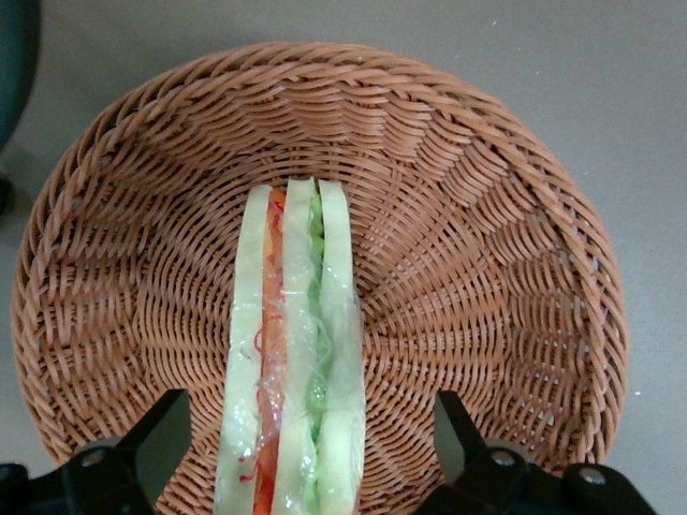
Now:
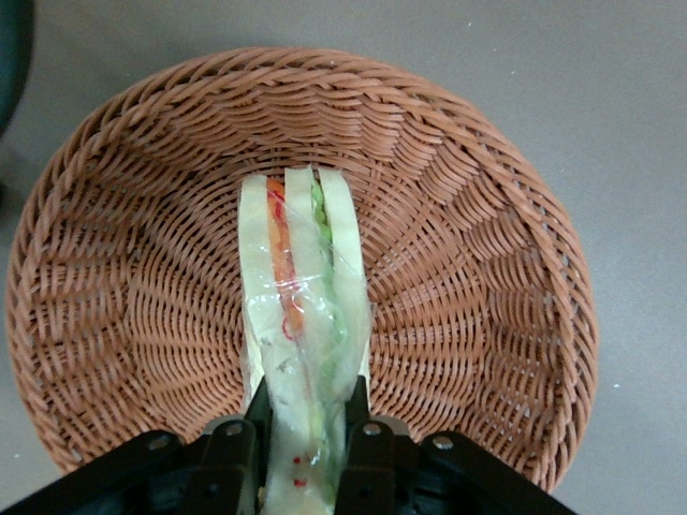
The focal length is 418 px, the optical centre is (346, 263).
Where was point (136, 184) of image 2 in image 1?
[150, 182]
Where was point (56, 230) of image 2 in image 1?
[66, 229]
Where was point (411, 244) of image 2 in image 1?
[433, 246]
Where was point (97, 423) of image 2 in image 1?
[104, 429]
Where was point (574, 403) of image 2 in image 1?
[603, 412]
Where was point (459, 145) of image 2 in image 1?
[489, 145]
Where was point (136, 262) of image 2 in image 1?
[147, 263]
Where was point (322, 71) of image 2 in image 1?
[349, 67]
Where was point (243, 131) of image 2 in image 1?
[261, 129]
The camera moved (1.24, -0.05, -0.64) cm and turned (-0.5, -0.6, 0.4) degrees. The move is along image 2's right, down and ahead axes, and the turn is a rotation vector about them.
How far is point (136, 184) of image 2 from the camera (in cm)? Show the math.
In image 1: (150, 182)
Lens distortion: small
Corrected for the turn = (150, 182) rotated by (0.5, 0.6, -0.4) degrees = (154, 180)
Shift in x = 154 - 136 = 18 px
Pixels from centre = 154 - 346 = -192 px
Depth = (focal length * move right - pixels from centre * move ahead) / shift = (418 * 1.24 - (-192) * (-0.64)) / 18 = (518.32 - 122.88) / 18 = 395.44 / 18 = 22.0 cm
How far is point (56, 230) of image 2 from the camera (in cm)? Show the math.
In image 1: (66, 229)
Lens distortion: small
Corrected for the turn = (66, 229) rotated by (0.5, 0.6, -0.4) degrees = (72, 228)
Shift in x = 72 - 56 = 16 px
Pixels from centre = 72 - 346 = -274 px
Depth = (focal length * move right - pixels from centre * move ahead) / shift = (418 * 1.24 - (-274) * (-0.64)) / 16 = (518.32 - 175.36) / 16 = 342.96 / 16 = 21.4 cm
